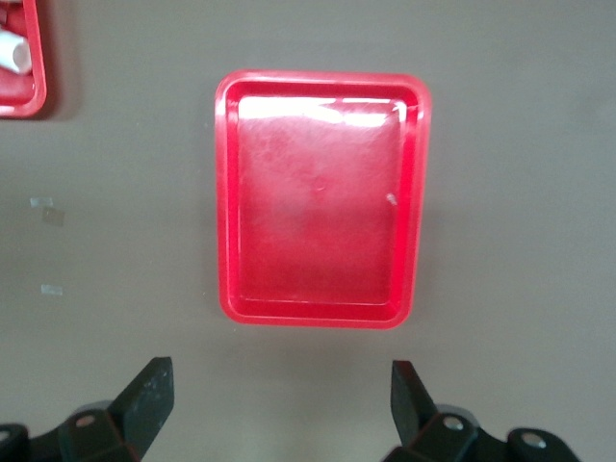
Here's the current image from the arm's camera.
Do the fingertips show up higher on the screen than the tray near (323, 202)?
No.
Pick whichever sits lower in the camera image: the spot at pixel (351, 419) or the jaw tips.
In the camera image, the spot at pixel (351, 419) appears lower than the jaw tips.
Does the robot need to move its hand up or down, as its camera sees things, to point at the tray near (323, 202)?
Camera frame says up.
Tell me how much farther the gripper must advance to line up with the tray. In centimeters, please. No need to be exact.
35 cm forward.
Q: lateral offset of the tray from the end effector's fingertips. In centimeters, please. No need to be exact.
Looks like 3 cm right.
